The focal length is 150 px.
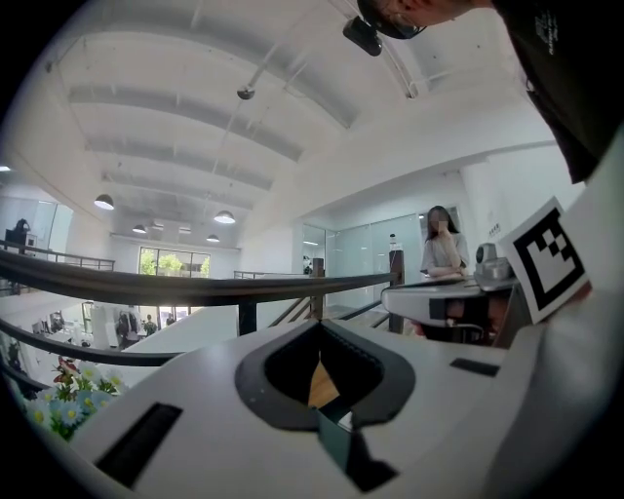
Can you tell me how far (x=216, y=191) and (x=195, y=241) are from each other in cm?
242.8

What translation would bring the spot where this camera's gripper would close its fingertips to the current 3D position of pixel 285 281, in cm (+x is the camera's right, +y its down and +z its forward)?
(-11.9, 6.2, 40.5)

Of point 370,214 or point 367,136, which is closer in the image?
point 367,136

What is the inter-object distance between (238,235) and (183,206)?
2.554 m

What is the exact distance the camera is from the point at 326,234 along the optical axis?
4.774 meters

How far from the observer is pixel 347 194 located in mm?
2201

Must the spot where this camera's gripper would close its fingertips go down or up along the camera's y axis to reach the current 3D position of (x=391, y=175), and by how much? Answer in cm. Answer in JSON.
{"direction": "up", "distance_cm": 101.2}

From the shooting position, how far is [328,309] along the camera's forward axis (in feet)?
13.680

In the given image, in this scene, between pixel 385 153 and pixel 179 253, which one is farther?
pixel 179 253

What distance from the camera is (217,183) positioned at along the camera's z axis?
12.678 ft

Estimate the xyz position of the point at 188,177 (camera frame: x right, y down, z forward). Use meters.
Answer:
(-3.764, -2.109, 3.291)

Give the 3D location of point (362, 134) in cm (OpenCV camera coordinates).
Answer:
(78.4, -194.8, 207.9)

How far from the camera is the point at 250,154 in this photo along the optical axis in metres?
3.124

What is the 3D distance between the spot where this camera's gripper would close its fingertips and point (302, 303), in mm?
2539

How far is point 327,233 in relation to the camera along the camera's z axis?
4.796m

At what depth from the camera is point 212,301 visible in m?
0.344

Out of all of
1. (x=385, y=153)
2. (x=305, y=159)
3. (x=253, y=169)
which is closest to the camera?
(x=385, y=153)

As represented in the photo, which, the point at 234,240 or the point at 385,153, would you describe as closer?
the point at 385,153

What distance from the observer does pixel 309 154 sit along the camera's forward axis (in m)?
3.117

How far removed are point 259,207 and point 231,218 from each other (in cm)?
160.9

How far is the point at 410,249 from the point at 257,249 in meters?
4.712

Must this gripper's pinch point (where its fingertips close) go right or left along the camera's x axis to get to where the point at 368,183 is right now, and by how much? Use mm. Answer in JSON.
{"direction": "right", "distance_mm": 737}

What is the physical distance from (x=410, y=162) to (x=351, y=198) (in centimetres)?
104.4

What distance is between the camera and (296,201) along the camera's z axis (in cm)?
322.2

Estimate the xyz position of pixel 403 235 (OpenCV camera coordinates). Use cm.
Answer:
(216.9, -34.1, 335.2)

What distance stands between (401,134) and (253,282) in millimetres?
2486

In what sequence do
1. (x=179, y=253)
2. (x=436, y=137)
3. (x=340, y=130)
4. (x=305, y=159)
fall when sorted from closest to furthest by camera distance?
(x=436, y=137) → (x=340, y=130) → (x=305, y=159) → (x=179, y=253)
